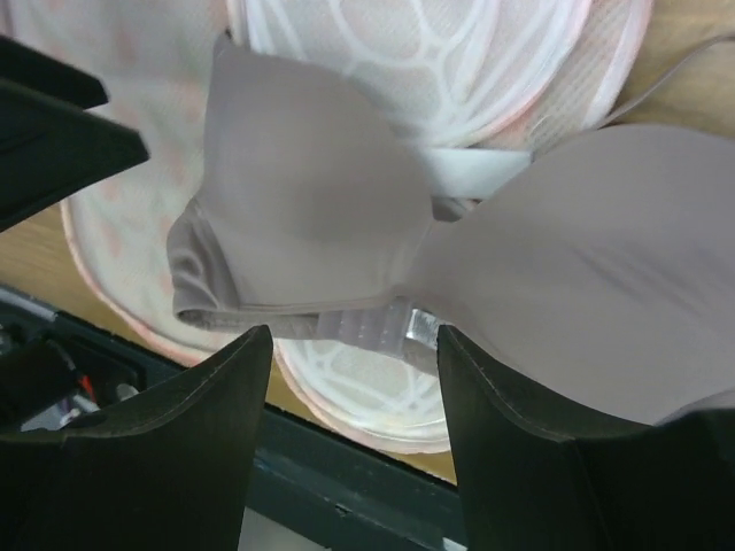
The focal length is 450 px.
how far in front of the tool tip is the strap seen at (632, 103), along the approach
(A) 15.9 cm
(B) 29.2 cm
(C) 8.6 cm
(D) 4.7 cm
(C) 8.6 cm
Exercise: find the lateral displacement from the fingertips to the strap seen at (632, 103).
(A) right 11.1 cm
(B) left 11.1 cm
(A) right 11.1 cm
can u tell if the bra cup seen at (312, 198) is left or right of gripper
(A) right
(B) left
(B) left
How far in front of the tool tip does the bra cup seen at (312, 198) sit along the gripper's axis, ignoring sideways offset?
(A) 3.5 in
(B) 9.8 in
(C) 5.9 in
(A) 3.5 in
